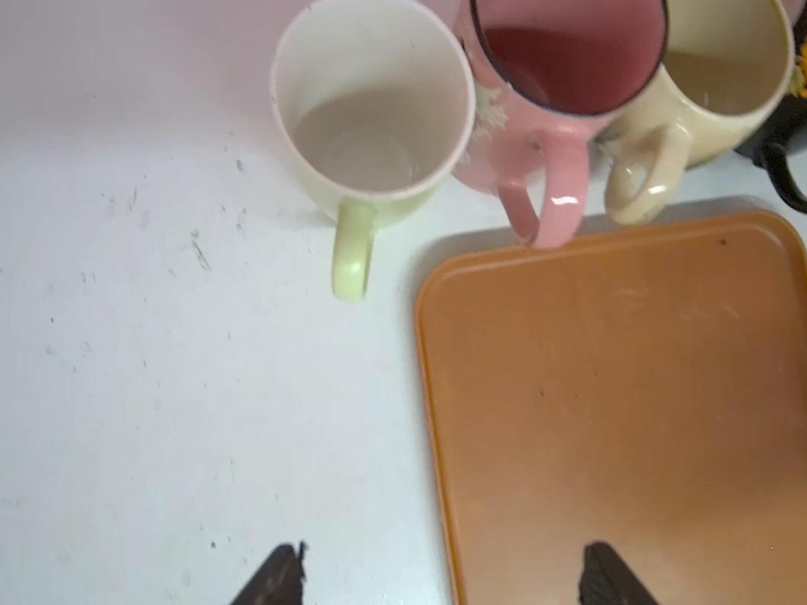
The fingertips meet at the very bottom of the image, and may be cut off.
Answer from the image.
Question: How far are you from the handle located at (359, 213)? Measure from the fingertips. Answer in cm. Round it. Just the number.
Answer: 14

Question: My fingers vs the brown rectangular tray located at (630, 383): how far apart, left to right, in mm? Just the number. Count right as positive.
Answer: 121

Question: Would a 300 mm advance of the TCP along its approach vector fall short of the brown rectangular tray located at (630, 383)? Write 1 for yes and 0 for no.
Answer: 0

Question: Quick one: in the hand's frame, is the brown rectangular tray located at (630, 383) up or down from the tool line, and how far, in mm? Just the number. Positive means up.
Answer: -102

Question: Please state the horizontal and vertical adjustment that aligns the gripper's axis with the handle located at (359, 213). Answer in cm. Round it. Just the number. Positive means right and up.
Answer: (-3, 2)

